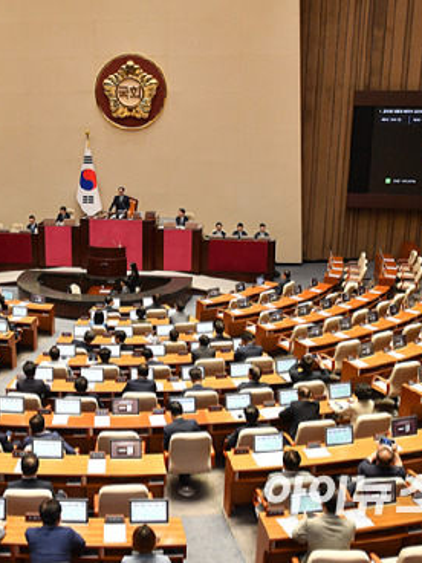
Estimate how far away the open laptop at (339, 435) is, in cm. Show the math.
Opposite edges: (325, 435), (353, 435)
Physical size ~ 28.4 cm
Size in pixels = 353 - 325 = 28 px
Focal length ~ 650 px
Depth = focal length * physical size / size in pixels = 650 * 28.4 / 28 = 659.3 cm
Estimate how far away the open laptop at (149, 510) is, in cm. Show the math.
Opposite edges: (128, 512), (169, 510)
Physical size ~ 33.5 cm
Size in pixels = sqrt((169 - 128)**2 + (512 - 510)**2) = 41 px
Depth = focal length * physical size / size in pixels = 650 * 33.5 / 41 = 531.1 cm
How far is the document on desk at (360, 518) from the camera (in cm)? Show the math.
Opposite edges: (344, 511), (374, 525)
Physical size ~ 27.7 cm
Size in pixels = sqrt((374 - 344)**2 + (525 - 511)**2) = 33 px
Depth = focal length * physical size / size in pixels = 650 * 27.7 / 33 = 545.6 cm
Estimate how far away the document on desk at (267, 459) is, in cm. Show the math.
Opposite edges: (253, 458), (282, 456)
Physical size ~ 29.6 cm
Size in pixels = sqrt((282 - 253)**2 + (458 - 456)**2) = 29 px
Depth = focal length * physical size / size in pixels = 650 * 29.6 / 29 = 663.4 cm
